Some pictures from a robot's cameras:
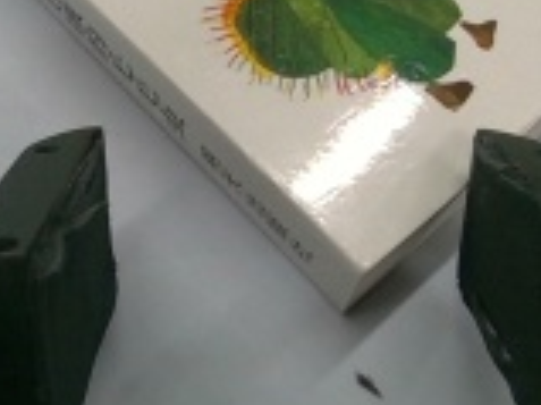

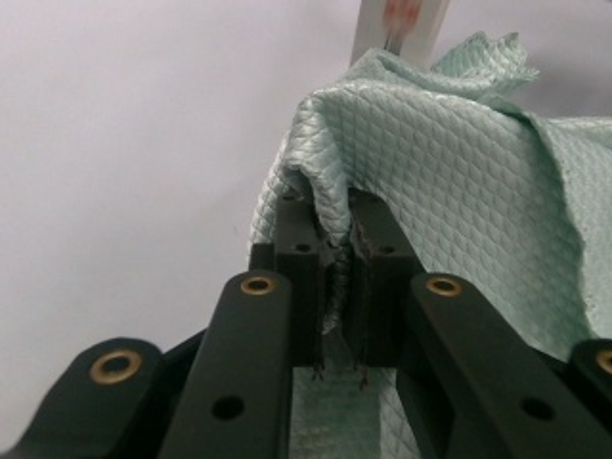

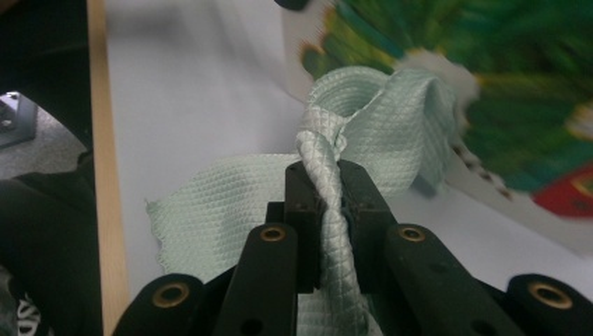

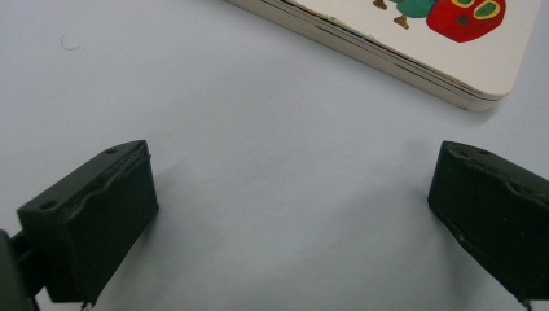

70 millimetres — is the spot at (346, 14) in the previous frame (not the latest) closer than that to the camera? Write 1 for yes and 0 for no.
0

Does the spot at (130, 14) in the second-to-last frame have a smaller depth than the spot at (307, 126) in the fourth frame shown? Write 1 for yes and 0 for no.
0

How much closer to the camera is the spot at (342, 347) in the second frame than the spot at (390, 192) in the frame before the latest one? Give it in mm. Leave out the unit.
31

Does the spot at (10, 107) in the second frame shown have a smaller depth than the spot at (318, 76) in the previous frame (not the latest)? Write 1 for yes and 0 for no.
0

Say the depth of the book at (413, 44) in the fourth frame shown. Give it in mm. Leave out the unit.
107

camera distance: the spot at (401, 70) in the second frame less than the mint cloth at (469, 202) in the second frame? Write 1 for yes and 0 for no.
0

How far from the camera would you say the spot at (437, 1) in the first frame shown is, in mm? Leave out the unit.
114

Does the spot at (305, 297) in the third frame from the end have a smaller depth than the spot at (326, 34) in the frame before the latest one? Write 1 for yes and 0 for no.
1

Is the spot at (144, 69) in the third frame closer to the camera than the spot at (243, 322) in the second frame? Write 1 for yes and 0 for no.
0

